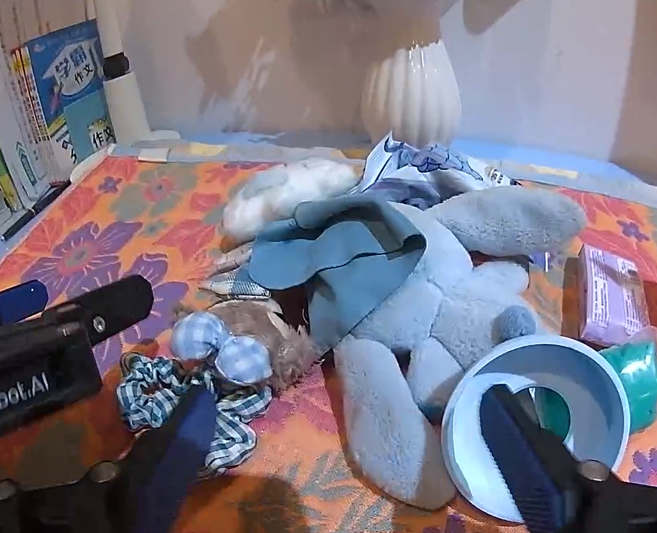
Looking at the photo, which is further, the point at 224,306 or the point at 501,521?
the point at 224,306

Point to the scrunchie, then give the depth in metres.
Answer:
[158,408], 0.150 metres

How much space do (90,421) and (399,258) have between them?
169mm

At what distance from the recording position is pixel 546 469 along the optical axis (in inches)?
2.53

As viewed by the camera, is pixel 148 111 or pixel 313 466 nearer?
pixel 313 466

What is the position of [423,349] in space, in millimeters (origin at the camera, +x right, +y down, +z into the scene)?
(39, 34, 156)

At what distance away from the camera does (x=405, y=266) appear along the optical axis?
0.154 m

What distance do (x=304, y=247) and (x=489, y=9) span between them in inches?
13.67

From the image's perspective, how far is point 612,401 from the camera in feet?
0.340

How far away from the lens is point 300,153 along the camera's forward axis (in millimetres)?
394

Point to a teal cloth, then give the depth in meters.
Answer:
[340, 247], 0.167 meters

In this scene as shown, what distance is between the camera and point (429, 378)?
147 millimetres

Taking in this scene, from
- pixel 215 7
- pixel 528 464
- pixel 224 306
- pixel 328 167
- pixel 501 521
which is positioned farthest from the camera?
pixel 215 7

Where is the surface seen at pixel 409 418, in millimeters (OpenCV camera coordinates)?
(29, 56, 134)

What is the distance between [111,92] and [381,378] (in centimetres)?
48.8

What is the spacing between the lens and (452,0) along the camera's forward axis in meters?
0.267

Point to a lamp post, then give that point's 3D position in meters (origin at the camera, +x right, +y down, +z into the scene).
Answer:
(109, 22), at (-0.277, -0.308, 0.369)

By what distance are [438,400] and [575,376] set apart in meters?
0.053

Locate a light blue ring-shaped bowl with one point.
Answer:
(539,425)

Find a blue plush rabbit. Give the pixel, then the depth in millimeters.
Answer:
(423, 304), 158 millimeters

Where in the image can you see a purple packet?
(612,297)

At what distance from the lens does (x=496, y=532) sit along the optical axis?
11.1 centimetres

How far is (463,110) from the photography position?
40.7cm
